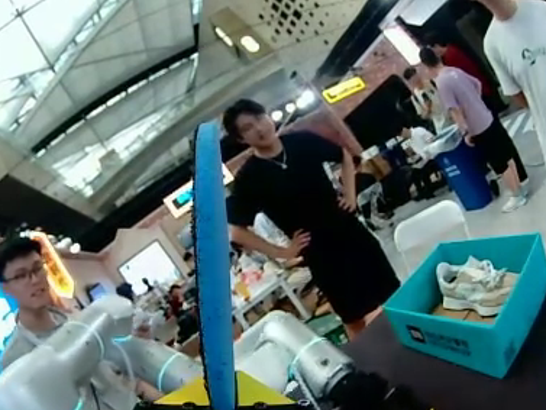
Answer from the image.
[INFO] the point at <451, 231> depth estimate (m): 1.40
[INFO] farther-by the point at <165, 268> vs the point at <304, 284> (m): 3.33
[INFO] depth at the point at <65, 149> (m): 4.80
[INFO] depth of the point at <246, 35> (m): 5.78
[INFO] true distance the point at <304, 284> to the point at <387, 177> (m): 2.23
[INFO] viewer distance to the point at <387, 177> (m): 4.44
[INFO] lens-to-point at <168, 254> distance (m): 6.79
